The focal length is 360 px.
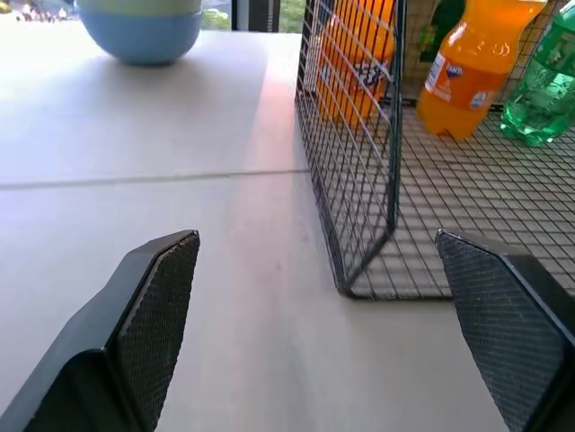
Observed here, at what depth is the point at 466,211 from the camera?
0.776ft

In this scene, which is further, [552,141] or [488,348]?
[552,141]

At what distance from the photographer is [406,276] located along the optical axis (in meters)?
0.185

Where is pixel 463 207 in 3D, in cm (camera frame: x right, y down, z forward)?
(11.9, -0.6, 24.0)

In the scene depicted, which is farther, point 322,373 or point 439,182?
point 439,182

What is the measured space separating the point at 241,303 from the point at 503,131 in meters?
0.326

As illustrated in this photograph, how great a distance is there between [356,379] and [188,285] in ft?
0.299

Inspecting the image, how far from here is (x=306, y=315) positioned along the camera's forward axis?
0.543 feet

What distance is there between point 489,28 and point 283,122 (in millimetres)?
177

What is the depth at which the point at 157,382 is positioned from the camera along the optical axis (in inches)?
2.66

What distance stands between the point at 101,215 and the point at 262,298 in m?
0.112

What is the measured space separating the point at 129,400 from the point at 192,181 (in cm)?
19.3

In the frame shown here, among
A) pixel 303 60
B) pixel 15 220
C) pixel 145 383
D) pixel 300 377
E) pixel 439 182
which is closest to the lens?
pixel 145 383

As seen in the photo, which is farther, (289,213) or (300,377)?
(289,213)

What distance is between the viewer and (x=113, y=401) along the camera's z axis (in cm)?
6.0

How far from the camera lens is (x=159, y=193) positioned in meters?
0.230

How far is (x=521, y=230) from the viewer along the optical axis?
0.743 feet

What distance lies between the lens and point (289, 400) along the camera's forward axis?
0.444 ft

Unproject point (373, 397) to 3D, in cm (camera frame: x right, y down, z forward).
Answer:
(3.3, 7.1, 13.8)

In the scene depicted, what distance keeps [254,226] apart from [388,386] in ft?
0.362

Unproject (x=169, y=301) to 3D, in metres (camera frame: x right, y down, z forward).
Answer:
(-0.025, 0.018, 0.077)

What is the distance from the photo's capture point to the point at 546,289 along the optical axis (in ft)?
0.214

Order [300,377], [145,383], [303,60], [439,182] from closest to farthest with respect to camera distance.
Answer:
[145,383] → [300,377] → [439,182] → [303,60]
